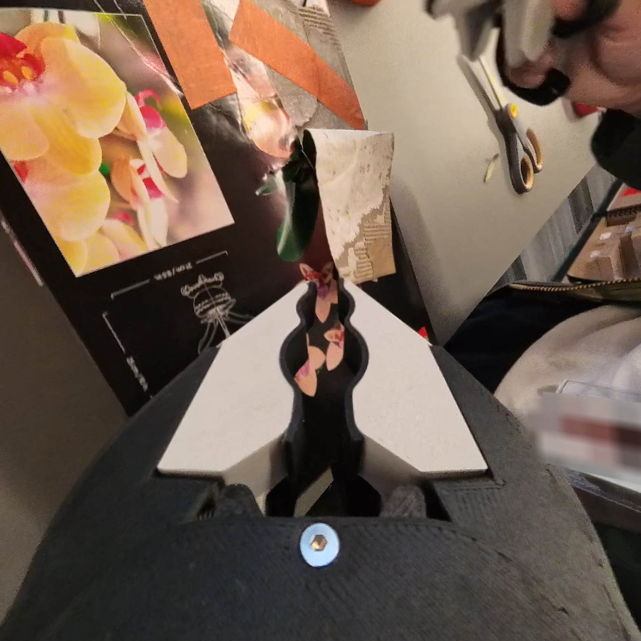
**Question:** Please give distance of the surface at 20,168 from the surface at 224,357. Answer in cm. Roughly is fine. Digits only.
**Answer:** 10

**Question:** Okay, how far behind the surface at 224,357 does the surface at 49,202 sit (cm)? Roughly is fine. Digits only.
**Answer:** 2

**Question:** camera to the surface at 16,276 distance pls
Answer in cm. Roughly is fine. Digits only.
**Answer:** 16

